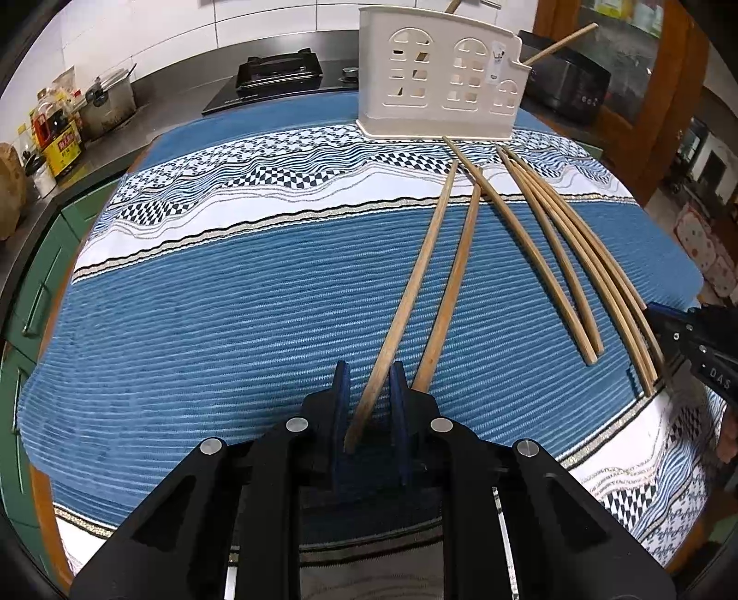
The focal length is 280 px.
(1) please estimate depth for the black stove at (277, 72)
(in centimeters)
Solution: 49.4 centimeters.
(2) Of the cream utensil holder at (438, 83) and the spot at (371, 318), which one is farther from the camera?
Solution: The cream utensil holder at (438, 83).
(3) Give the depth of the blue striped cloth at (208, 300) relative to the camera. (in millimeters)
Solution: 143 millimeters.
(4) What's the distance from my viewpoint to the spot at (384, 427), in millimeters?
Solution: 114 millimeters.
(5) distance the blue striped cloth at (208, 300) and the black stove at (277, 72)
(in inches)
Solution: 26.1 inches.
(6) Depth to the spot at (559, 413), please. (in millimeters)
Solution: 116 millimeters.
